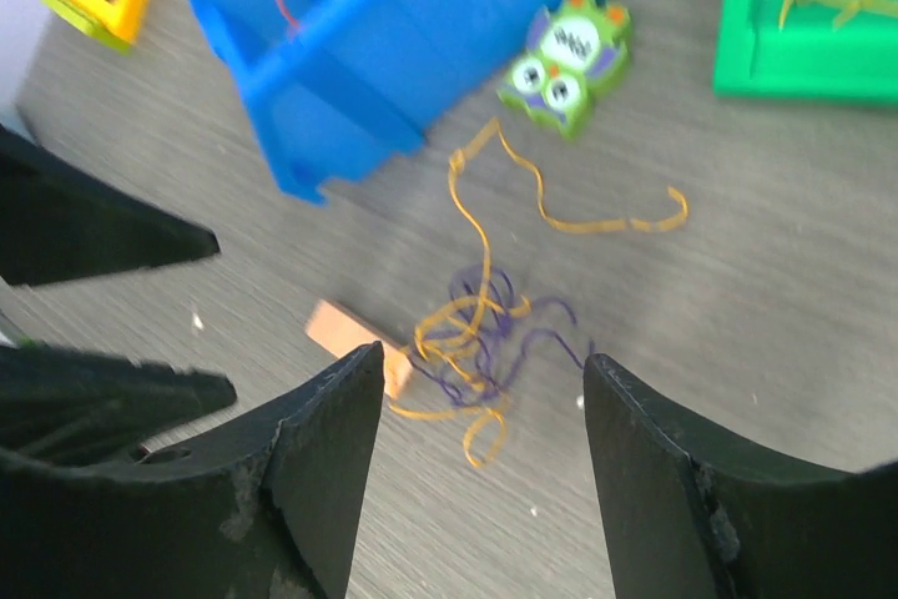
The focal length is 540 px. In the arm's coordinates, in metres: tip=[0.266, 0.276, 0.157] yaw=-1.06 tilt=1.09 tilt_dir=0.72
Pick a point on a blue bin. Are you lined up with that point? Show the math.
Blue bin: pixel (347, 81)
Spot straight below the gripper: (587, 377)
Error right in the image ≈ -0.093 m
Error up in the image ≈ 0.137 m
Image right, in the arm's axes = (cos(yaw), sin(yaw)) = (cos(-1.06), sin(-1.06)) = (0.489, -0.872)
Image up, in the arm's axes = (-sin(yaw), cos(yaw)) = (0.872, 0.489)
Move = error right * image right + error up * image up = -0.093 * (0.489, -0.872) + 0.137 * (0.872, 0.489) = (0.074, 0.148) m
New position = tip + move = (0.266, 0.276) + (0.074, 0.148) = (0.340, 0.424) m
Length of the move = sqrt(0.074^2 + 0.148^2) = 0.165 m
Lined up (within 0.02 m)? 0.165 >= 0.02, so no
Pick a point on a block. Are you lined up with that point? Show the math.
Block: pixel (336, 330)
Spot straight below the gripper: (587, 377)
Error right in the image ≈ -0.145 m
Error up in the image ≈ 0.029 m
Image right, in the arm's axes = (cos(yaw), sin(yaw)) = (cos(-1.06), sin(-1.06)) = (0.489, -0.872)
Image up, in the arm's axes = (-sin(yaw), cos(yaw)) = (0.872, 0.489)
Move = error right * image right + error up * image up = -0.145 * (0.489, -0.872) + 0.029 * (0.872, 0.489) = (-0.046, 0.141) m
New position = tip + move = (0.266, 0.276) + (-0.046, 0.141) = (0.220, 0.417) m
Length of the move = sqrt((-0.046)^2 + 0.141^2) = 0.148 m
Lined up (within 0.02 m)? 0.148 >= 0.02, so no
